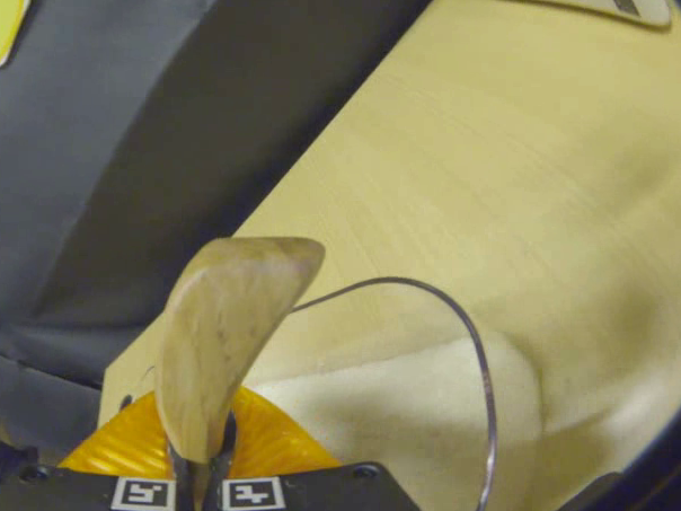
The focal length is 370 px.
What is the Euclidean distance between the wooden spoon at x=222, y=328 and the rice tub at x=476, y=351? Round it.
17 centimetres.
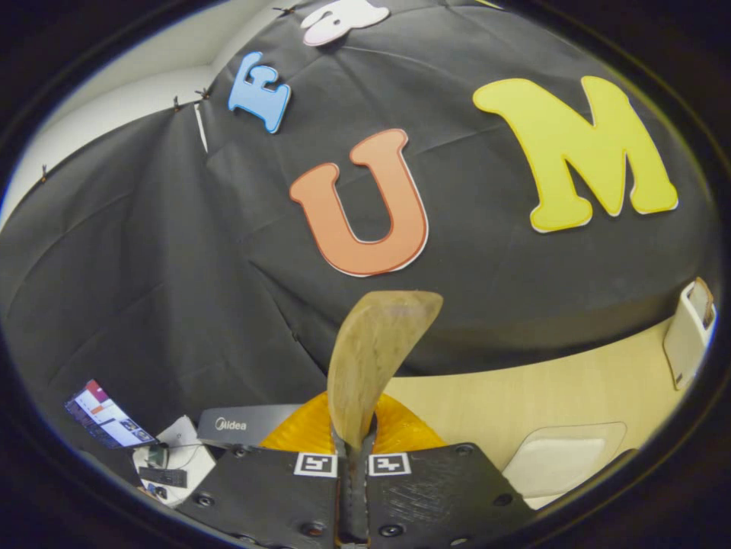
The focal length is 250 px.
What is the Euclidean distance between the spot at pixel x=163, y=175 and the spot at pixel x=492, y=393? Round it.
132 centimetres.
